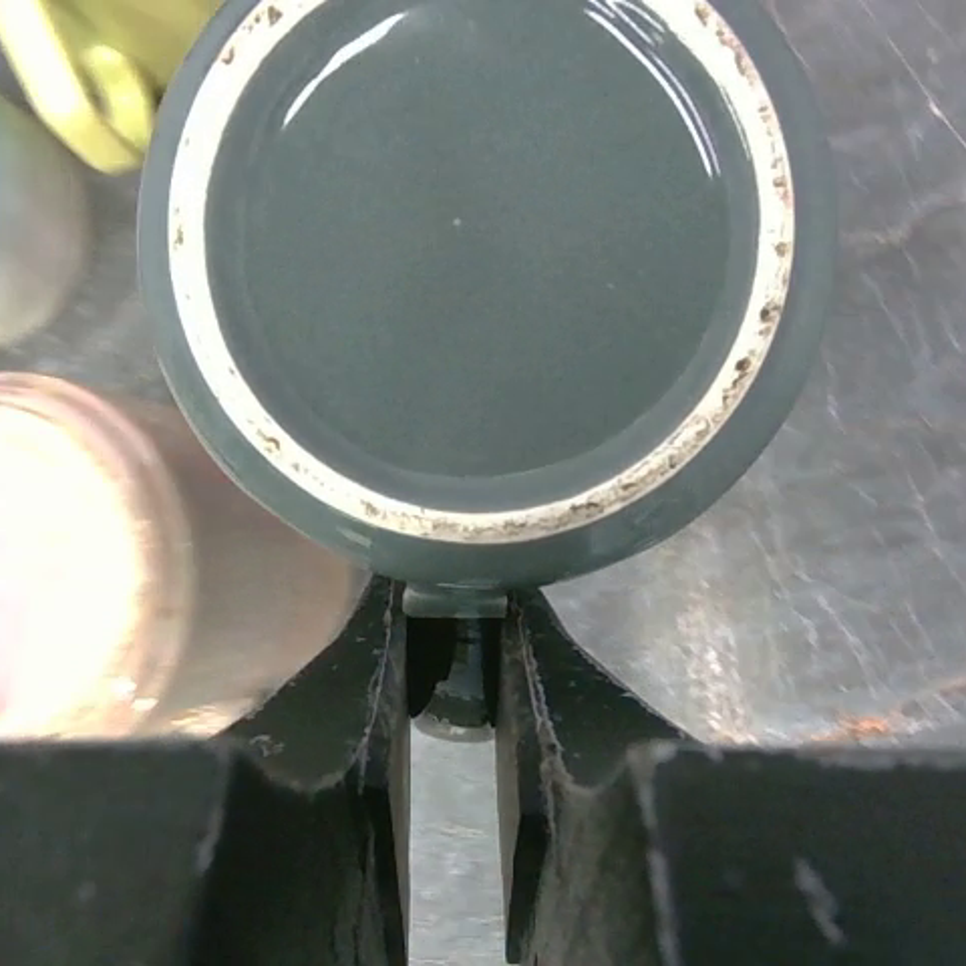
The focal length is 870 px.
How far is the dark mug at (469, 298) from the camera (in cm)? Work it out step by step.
Physical size ≈ 7.7 cm
Edge pixels: (147, 298), (828, 298)
Apparent size = 828 - 147 = 681 px
Distance from the camera = focal length × physical size / apparent size = 870 × 7.7 / 681 = 9.8 cm
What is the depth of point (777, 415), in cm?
9.9
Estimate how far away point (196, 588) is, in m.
0.171
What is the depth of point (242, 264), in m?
0.102
